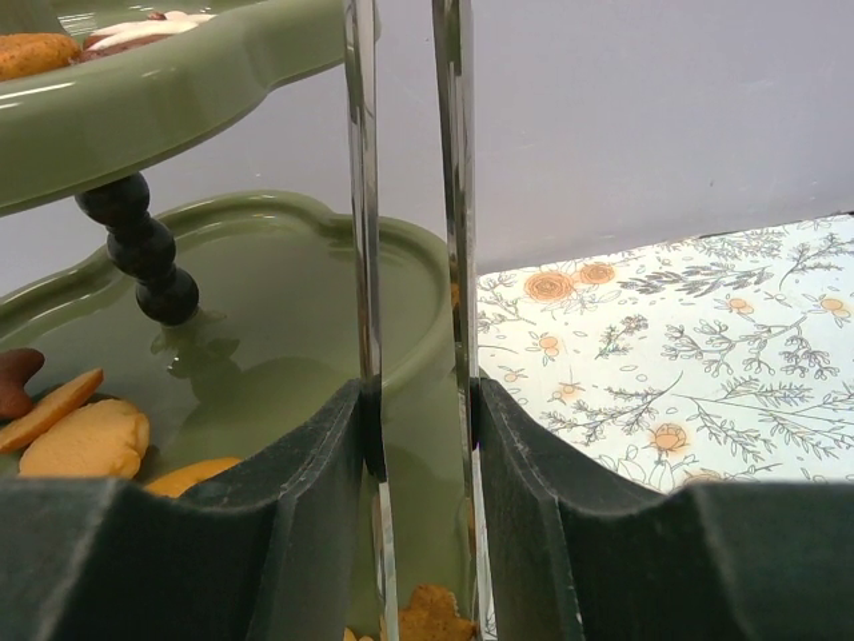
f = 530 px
how far from the biscuit at (x=102, y=440) are the gripper tips right now
Report lengths in cm.
10.9cm
you're the gripper. is the tray at (x=84, y=126) less than 7.4cm from your fingertips? Answer yes or no.
no
